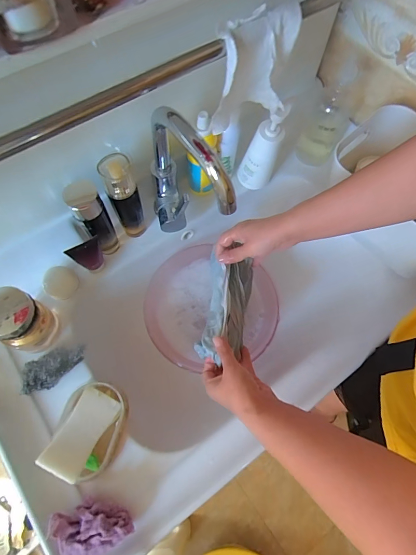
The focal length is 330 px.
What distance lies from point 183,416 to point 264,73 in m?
0.59

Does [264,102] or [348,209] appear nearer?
[348,209]

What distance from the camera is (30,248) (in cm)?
51.2

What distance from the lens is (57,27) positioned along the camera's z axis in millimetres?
245

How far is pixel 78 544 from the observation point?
38.8 centimetres

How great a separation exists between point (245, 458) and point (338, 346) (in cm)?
22.7

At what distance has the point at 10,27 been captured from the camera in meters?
0.23

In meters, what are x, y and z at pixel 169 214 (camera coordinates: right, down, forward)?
(-0.062, -0.102, 0.529)

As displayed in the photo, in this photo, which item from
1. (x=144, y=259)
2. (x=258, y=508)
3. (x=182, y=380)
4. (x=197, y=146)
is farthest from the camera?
(x=258, y=508)

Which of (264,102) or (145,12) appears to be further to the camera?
(264,102)

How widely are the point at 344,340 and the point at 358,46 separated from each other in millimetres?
514

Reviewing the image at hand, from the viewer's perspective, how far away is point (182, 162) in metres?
0.61

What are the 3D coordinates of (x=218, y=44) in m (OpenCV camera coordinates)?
(0.012, -0.266, 0.374)

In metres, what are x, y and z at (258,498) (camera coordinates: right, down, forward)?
(0.162, 0.714, 1.058)

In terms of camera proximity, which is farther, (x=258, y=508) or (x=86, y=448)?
(x=258, y=508)

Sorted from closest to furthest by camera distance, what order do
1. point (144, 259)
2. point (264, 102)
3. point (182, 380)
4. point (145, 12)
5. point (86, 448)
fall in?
1. point (145, 12)
2. point (86, 448)
3. point (264, 102)
4. point (144, 259)
5. point (182, 380)

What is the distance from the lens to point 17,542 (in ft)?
3.10

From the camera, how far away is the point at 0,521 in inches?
37.74

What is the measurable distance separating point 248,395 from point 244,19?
43.9 centimetres

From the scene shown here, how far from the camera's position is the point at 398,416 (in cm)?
36.7

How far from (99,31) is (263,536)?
126.9cm

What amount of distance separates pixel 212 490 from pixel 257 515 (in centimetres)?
77.3

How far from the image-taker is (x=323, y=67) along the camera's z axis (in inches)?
25.69
